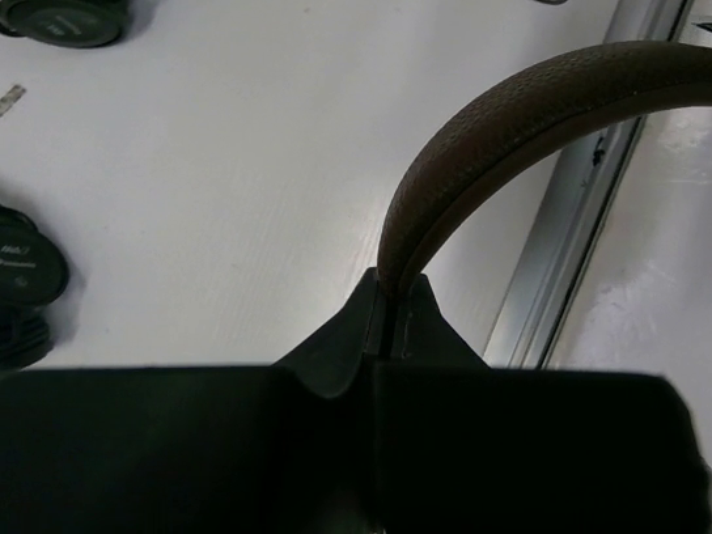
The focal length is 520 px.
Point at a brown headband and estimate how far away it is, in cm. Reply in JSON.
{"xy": [580, 92], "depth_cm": 10.4}
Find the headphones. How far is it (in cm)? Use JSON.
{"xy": [66, 0], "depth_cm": 30.6}
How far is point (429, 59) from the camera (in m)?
0.346
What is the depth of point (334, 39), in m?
0.350
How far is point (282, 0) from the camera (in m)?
0.350
